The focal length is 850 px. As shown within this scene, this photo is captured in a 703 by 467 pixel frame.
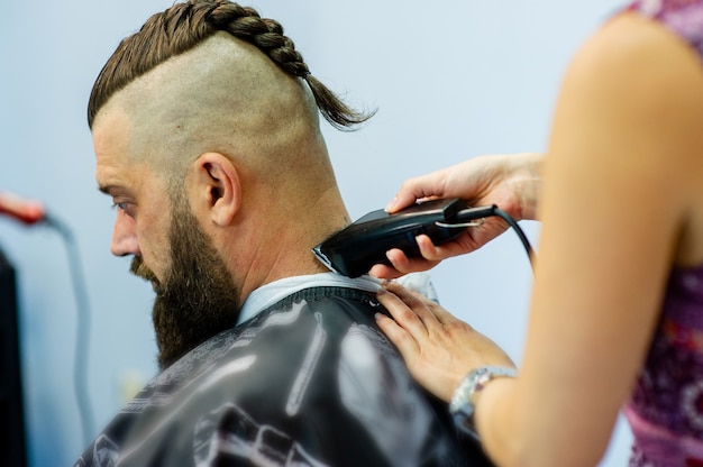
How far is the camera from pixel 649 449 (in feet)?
2.58

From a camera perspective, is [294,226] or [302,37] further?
[302,37]

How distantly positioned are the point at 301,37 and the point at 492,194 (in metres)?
0.81

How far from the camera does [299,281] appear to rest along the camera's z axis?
44.7 inches

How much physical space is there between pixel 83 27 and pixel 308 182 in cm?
130

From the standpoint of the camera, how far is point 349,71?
174cm

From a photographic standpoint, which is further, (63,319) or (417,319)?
(63,319)

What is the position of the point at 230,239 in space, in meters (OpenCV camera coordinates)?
(-0.17, 0.01, 1.18)

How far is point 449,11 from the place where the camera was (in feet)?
5.18

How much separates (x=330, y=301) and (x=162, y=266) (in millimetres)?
289

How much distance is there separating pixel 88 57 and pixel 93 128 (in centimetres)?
105

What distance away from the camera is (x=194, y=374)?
3.47 feet

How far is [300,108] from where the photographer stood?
1.21m

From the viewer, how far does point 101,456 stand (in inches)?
41.6

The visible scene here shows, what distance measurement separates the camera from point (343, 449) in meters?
0.95

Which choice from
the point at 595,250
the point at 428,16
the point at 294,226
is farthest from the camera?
the point at 428,16

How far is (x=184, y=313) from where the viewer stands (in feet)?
4.06

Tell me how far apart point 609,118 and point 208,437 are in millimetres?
573

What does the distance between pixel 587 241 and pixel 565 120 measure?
9 cm

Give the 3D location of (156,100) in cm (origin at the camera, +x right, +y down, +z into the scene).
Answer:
(-27, -18, 118)

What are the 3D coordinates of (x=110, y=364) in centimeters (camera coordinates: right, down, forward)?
(-67, 36, 236)

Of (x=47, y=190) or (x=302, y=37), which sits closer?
(x=302, y=37)

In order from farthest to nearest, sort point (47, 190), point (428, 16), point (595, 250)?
1. point (47, 190)
2. point (428, 16)
3. point (595, 250)
